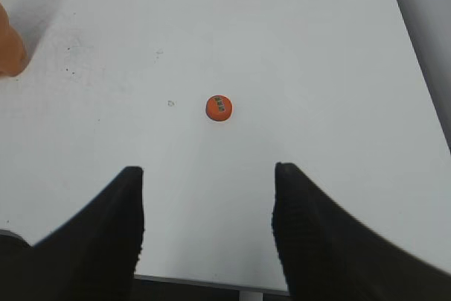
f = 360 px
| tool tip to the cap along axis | 0.269 m |
